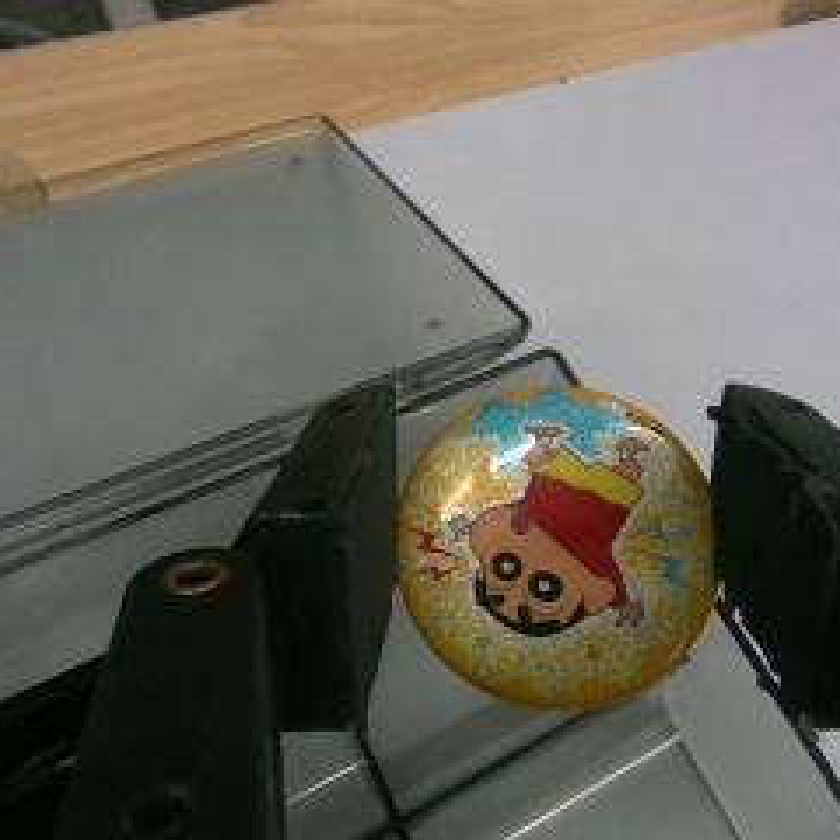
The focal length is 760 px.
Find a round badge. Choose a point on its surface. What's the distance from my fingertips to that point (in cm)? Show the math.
Where the fingertips would meet: pixel (551, 470), depth ≈ 11.4 cm
Round badge: pixel (554, 512), depth ≈ 8.9 cm
Ahead = object depth - fingertip depth = 8.9 - 11.4 = -2.5 cm
Right of the fingertips ≈ -0.2 cm
Down from the fingertips ≈ 0.3 cm
Straight-line distance = sqrt(ahead^2 + right^2 + down^2) = sqrt((-2.5)^2 + (-0.2)^2 + 0.3^2) = 2.5 cm
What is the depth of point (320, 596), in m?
0.07
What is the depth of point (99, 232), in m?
0.20
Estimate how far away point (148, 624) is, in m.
0.06
